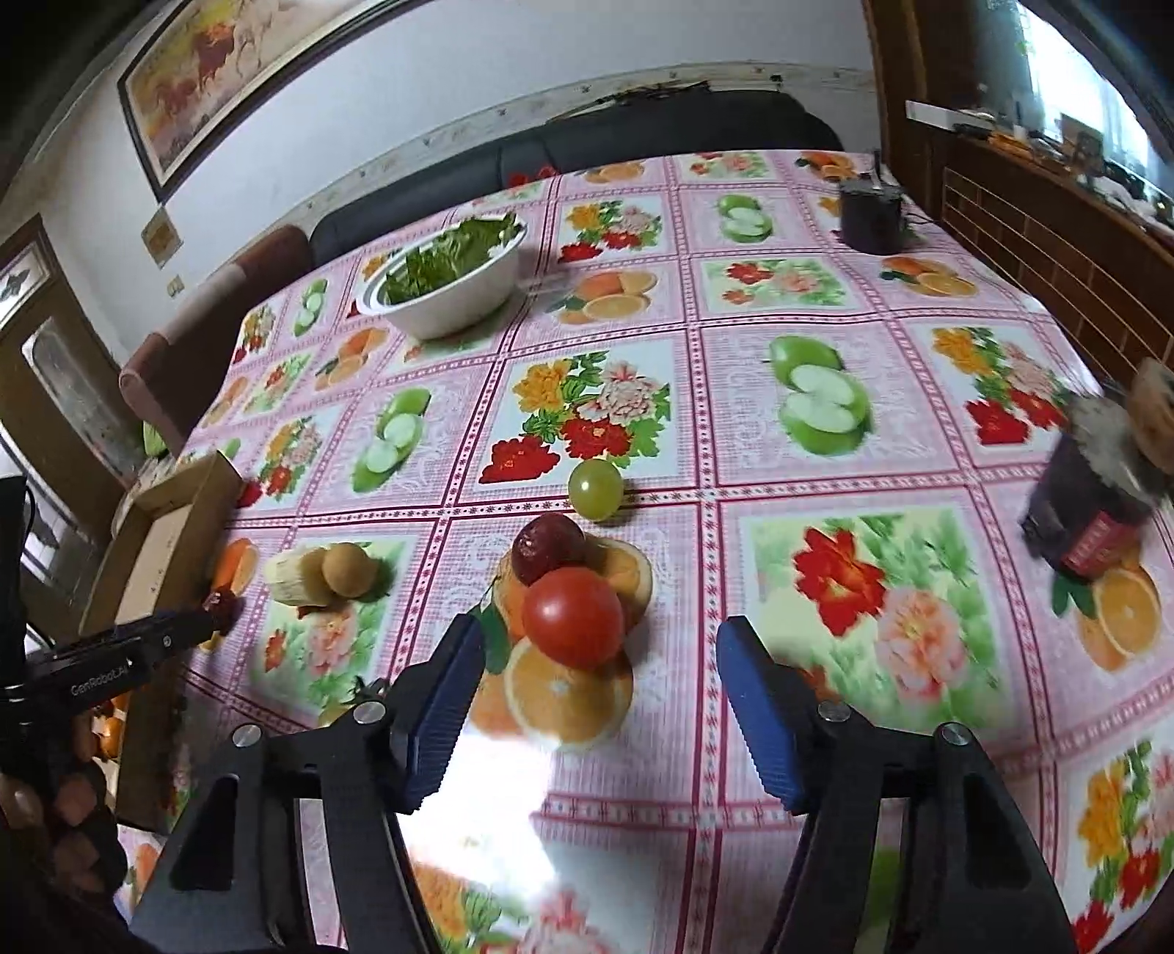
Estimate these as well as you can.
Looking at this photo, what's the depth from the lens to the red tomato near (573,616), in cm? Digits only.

13

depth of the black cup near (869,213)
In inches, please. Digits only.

10

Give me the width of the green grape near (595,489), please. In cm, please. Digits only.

2

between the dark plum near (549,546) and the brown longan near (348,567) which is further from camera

brown longan

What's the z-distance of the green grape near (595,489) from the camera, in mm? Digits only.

176

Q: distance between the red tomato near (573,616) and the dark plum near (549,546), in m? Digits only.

0.03

